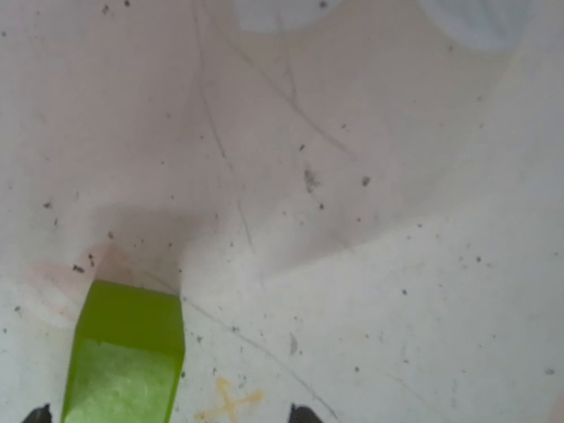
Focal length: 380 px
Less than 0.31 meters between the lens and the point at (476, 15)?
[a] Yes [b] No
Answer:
a
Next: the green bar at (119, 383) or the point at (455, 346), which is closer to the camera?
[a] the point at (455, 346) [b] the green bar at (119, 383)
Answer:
b
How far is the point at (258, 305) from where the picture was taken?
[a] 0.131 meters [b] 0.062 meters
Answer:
a
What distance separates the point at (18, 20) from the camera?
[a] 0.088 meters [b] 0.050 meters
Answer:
a
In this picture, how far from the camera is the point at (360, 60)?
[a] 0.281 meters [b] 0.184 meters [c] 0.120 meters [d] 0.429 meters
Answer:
c
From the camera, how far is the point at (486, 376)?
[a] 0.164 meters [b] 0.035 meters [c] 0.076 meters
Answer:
a
